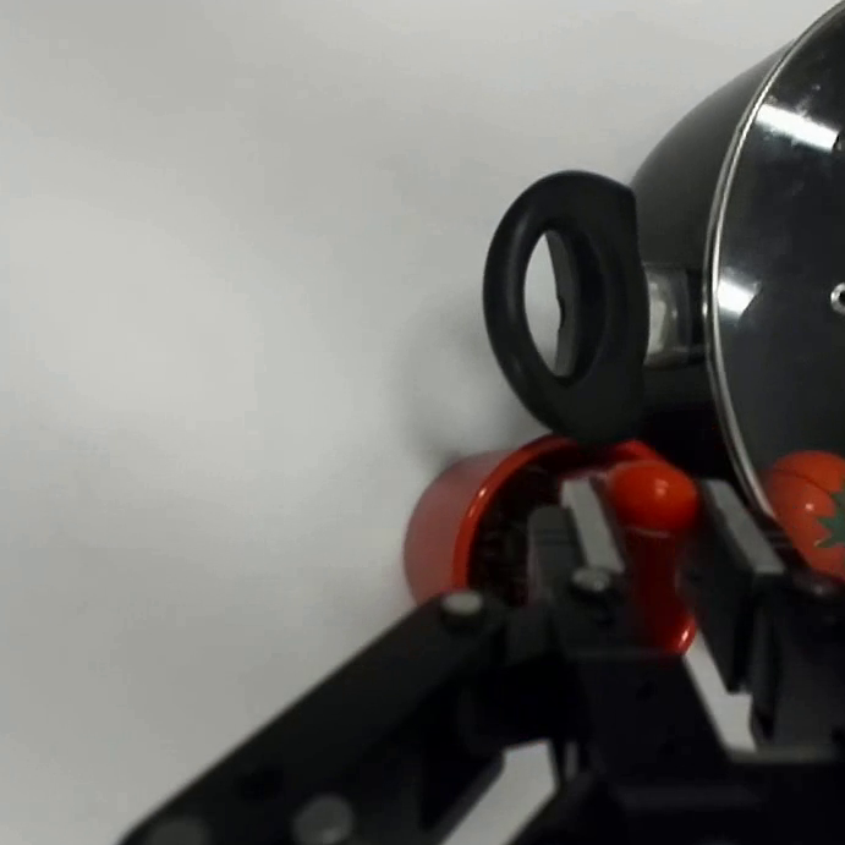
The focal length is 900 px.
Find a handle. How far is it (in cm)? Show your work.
Pixel: (574, 209)
Edge pixels: (565, 173), (565, 435)
Size in the image = 435 − 173 = 262 px
Physical size ≈ 7.6 cm
Distance from the camera = focal length × physical size ÷ size in the image = 900 × 7.6 ÷ 262 = 26.1 cm
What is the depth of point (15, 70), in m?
0.310
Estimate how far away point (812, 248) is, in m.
0.281
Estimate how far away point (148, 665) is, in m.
0.321
